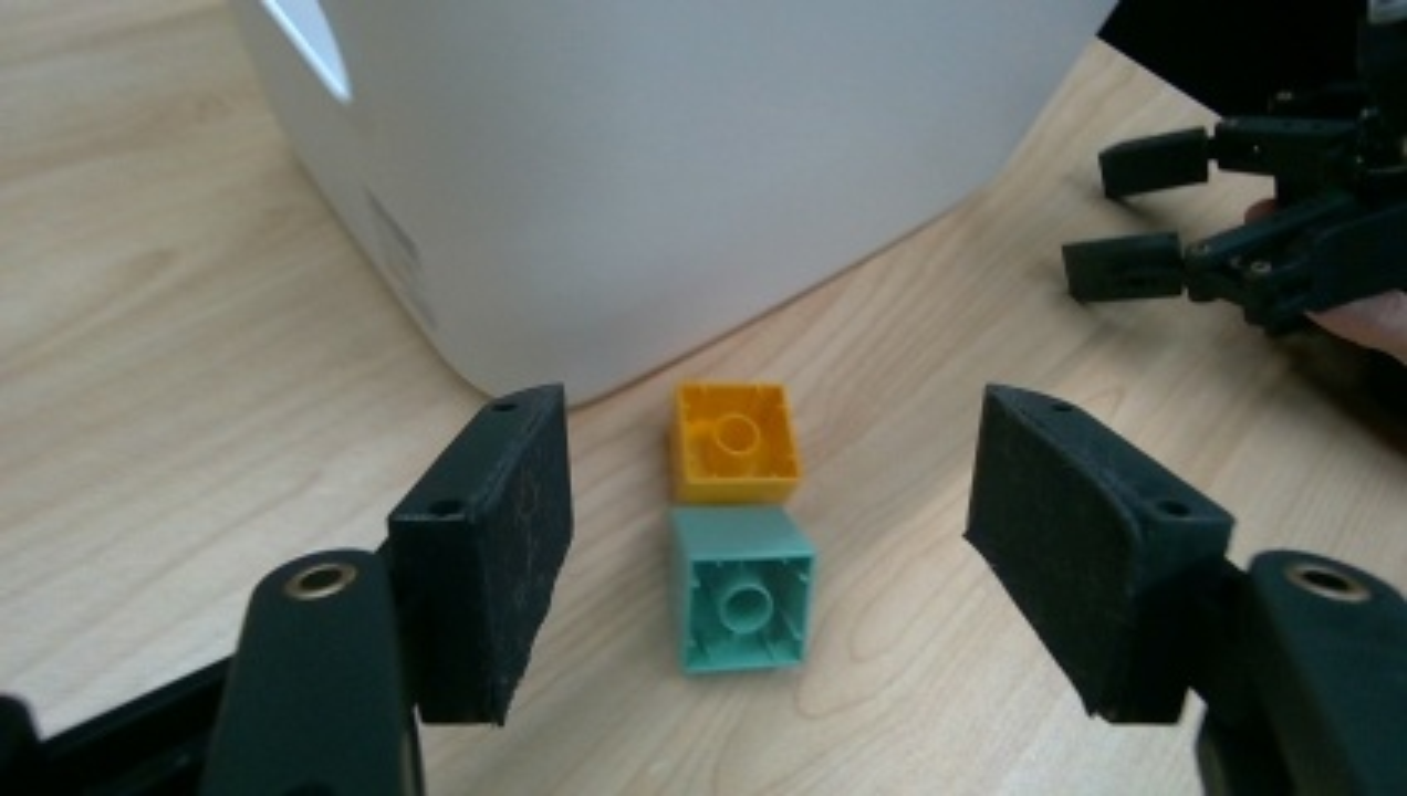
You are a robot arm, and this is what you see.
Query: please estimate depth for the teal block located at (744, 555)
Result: 169 mm
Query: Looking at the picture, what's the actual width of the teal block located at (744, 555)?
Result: 33 mm
